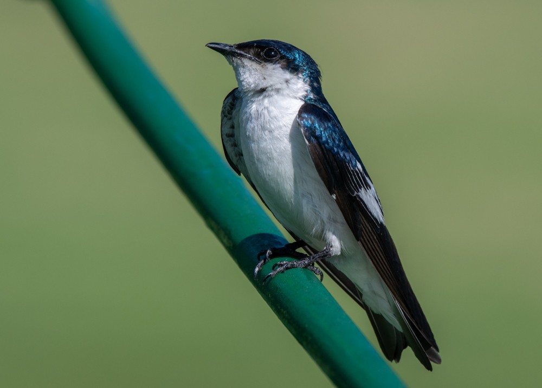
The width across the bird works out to 51 millimeters.
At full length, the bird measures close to 130 millimeters.
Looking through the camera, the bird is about 397 millimeters away.
